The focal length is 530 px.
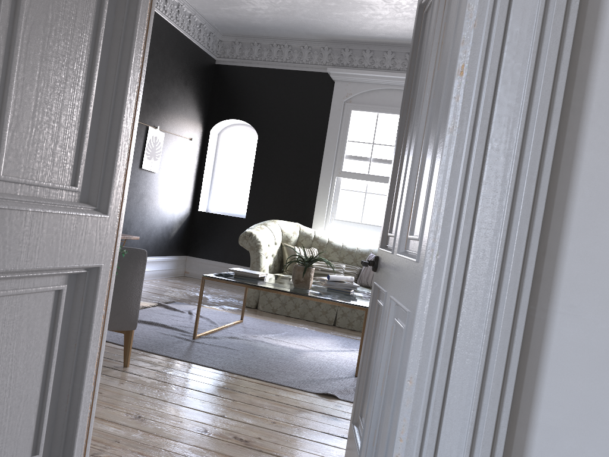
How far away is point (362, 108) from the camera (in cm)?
775

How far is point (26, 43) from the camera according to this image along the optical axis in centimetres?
137

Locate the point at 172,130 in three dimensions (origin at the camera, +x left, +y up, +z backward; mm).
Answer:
(1903, 1559, -7584)

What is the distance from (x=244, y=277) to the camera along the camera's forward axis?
4.78 metres

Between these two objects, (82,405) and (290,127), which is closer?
(82,405)

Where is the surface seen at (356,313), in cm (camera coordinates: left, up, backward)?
(-61, -87, -615)

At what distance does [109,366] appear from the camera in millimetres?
3473

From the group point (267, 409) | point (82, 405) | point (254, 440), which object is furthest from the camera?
point (267, 409)

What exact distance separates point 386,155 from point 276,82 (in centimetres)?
212

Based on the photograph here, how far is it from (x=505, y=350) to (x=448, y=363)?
0.09 m

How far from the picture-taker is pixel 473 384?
82cm

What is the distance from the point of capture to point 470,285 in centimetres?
83

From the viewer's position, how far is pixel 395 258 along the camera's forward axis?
208 cm

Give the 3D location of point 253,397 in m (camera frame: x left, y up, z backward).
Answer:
(0.32, -1.00, -3.33)

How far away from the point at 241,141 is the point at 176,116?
138cm

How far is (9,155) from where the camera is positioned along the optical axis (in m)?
1.37

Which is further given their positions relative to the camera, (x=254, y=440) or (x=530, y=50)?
(x=254, y=440)

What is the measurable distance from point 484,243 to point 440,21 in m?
1.45

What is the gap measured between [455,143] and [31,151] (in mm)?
1157

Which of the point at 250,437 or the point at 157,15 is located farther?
the point at 157,15

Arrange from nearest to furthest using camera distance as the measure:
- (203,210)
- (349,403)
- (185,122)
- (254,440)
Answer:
(254,440)
(349,403)
(185,122)
(203,210)

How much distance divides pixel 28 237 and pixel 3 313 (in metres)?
0.22

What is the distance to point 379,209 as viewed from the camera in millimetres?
7746
